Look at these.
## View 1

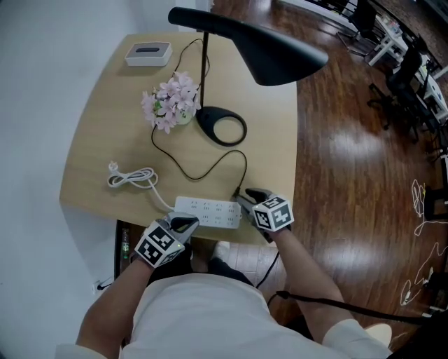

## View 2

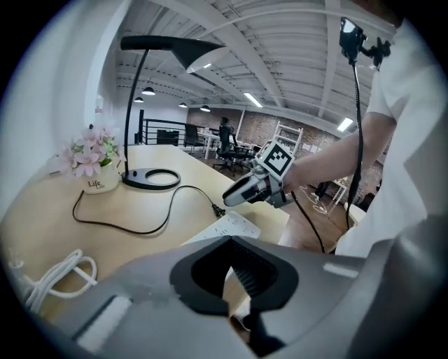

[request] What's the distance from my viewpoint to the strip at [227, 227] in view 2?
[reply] 0.22 m
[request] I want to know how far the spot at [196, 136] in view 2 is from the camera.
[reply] 2.73 m
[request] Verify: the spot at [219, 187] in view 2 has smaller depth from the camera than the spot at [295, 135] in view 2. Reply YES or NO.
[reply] YES
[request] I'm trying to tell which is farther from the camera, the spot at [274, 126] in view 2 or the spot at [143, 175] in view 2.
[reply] The spot at [274, 126] in view 2
